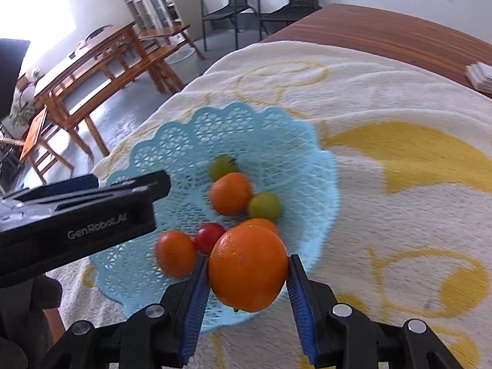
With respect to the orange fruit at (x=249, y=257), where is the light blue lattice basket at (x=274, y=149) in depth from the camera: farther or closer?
farther
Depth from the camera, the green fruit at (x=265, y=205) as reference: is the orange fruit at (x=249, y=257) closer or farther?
closer
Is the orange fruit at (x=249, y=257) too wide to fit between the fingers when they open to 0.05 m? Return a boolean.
false
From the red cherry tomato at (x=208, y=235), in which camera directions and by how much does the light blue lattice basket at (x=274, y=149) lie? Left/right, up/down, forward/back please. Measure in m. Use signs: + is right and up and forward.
0.057, 0.076, 0.037
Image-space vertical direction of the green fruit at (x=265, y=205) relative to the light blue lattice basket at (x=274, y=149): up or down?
down
